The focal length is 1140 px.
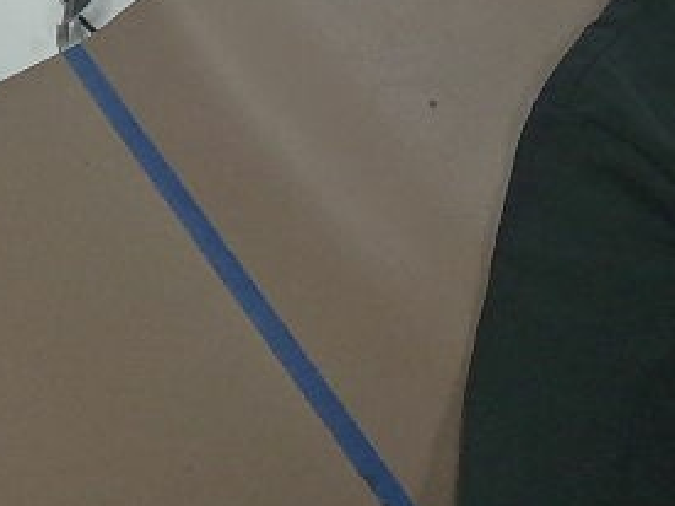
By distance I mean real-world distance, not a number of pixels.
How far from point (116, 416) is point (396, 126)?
176mm

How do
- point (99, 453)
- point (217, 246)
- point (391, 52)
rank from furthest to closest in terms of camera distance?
1. point (391, 52)
2. point (217, 246)
3. point (99, 453)

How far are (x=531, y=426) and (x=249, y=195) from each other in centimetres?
14.5

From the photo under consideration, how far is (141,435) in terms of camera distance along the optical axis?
43.1cm

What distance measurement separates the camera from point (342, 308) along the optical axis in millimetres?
462

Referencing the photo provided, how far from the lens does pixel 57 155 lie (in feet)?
1.589

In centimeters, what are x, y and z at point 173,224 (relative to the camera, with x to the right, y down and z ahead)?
(-6.9, -1.2, 47.4)

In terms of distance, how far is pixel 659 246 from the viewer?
1.571ft

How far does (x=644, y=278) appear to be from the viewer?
472 millimetres

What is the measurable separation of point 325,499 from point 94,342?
0.351ft

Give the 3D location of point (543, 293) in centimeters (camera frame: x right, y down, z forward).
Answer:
(8.1, 1.5, 46.9)

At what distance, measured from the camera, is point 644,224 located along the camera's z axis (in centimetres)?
48.3

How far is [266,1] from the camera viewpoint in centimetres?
53.2

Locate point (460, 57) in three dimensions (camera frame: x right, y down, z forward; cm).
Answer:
(5.6, -8.9, 52.5)

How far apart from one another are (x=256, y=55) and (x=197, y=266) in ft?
0.363

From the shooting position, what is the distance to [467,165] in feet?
1.637

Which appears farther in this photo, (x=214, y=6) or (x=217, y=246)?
(x=214, y=6)

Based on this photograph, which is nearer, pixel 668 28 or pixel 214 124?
pixel 214 124

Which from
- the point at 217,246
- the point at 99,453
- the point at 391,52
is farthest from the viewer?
the point at 391,52

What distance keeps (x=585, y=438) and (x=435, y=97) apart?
16.2 cm

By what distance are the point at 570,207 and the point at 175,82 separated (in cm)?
17.8

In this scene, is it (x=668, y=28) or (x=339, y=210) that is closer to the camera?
(x=339, y=210)

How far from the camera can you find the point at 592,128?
500 mm
